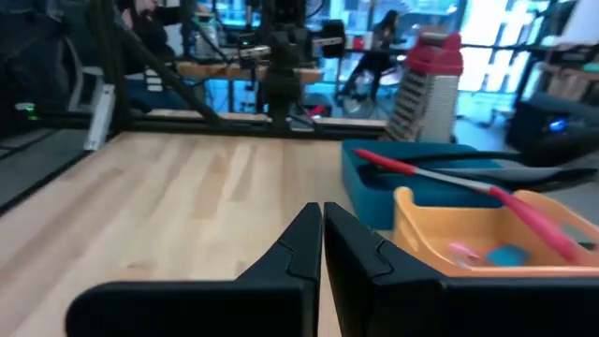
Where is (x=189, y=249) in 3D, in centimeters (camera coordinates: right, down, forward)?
(-13.1, 10.1, 36.7)

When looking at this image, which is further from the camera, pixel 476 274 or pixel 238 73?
pixel 238 73

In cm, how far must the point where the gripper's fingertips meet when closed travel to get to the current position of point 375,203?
31.0

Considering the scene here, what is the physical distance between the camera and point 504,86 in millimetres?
3800

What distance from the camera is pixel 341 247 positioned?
3.22 inches

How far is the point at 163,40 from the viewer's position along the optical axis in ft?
5.554

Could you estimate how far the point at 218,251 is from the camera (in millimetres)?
369

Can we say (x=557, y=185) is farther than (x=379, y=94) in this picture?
No

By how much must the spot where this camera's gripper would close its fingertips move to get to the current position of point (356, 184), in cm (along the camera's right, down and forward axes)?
(7.2, 0.8, 32.6)

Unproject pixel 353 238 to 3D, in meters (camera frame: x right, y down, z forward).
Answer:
(0.014, 0.018, 0.077)

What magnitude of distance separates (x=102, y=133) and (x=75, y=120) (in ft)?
0.496

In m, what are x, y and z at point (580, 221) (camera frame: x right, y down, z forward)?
(0.305, 0.060, 0.325)

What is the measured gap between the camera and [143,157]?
0.587 metres

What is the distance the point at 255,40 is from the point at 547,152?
1.516ft

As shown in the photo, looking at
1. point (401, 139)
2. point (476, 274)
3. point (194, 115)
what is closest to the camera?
point (476, 274)

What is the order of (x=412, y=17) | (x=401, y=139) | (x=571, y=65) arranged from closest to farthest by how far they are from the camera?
(x=401, y=139) → (x=571, y=65) → (x=412, y=17)

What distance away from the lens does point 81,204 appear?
0.435 m

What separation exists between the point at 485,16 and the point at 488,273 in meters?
4.518

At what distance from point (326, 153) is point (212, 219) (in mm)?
315

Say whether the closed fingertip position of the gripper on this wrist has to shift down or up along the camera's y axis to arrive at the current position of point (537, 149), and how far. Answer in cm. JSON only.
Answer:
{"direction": "up", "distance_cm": 4.1}

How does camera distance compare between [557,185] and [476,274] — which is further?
[557,185]

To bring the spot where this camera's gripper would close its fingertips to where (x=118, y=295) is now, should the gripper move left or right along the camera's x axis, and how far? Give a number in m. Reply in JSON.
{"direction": "left", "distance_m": 0.031}

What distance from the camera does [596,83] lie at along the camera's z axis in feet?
8.974

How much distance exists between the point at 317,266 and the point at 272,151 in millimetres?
599

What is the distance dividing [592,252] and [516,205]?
0.250 feet

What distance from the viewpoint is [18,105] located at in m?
0.683

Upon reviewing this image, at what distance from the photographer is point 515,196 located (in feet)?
1.289
